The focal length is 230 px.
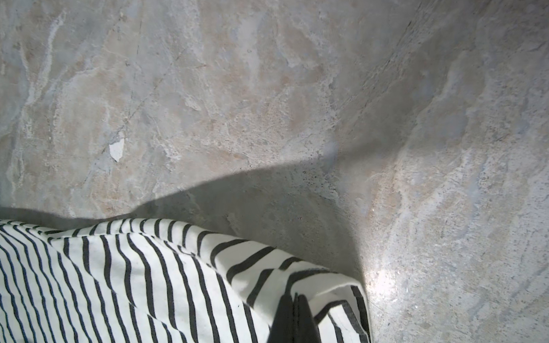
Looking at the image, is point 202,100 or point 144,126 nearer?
point 202,100

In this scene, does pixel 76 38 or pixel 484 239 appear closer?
pixel 484 239

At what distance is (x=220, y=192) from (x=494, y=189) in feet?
0.586

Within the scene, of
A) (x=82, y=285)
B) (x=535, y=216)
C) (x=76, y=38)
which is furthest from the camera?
(x=82, y=285)

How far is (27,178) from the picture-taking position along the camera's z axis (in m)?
0.253

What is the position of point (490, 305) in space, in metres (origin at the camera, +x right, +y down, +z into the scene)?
(0.135, 0.078, 0.133)

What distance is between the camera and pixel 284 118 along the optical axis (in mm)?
159

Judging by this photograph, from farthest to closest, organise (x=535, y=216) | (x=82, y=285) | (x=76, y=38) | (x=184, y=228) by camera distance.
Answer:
(x=82, y=285), (x=76, y=38), (x=184, y=228), (x=535, y=216)

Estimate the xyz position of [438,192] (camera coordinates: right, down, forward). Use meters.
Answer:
(0.100, 0.012, 0.134)

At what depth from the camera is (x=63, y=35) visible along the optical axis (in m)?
0.210

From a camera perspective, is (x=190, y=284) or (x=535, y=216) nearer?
(x=535, y=216)

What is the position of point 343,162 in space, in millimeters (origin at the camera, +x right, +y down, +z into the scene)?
(46, -6, 150)

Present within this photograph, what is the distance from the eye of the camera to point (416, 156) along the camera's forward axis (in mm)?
136

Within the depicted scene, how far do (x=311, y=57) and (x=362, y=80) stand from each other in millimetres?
35

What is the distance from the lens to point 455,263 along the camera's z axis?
136 millimetres

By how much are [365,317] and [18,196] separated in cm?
35.3

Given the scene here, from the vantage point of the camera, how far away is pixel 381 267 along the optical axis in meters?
0.152

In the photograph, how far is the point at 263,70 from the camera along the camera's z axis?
0.159 m

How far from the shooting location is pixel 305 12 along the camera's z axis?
0.145m

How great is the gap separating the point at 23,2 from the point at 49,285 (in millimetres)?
253

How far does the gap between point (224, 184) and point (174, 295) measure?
10.7cm

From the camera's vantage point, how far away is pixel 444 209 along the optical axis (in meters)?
0.135

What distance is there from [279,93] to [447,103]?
0.101 m
